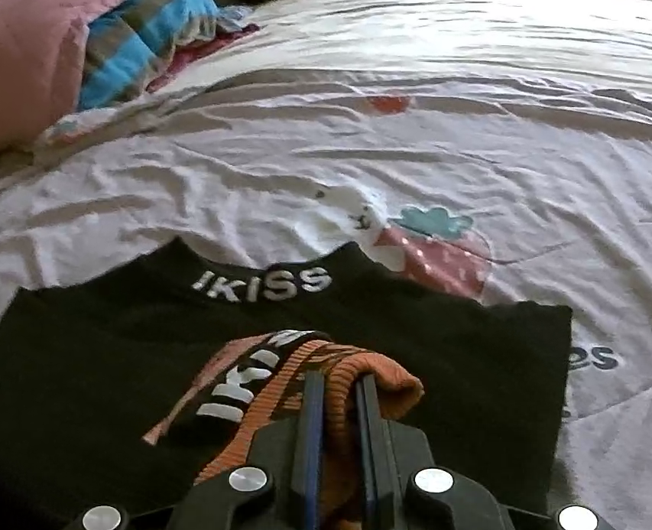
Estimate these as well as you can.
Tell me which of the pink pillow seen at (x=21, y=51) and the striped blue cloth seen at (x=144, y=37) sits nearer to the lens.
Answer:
The pink pillow
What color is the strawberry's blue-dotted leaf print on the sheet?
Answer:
It's plain teal, with no dots.
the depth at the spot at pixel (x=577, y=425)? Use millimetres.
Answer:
195 millimetres
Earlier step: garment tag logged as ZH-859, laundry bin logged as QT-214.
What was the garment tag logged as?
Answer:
The garment tag was logged as ZH-859.
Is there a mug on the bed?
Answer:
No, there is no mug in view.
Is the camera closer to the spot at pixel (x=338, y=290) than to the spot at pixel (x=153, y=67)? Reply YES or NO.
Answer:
YES
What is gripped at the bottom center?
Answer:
Orange and black knit fabric
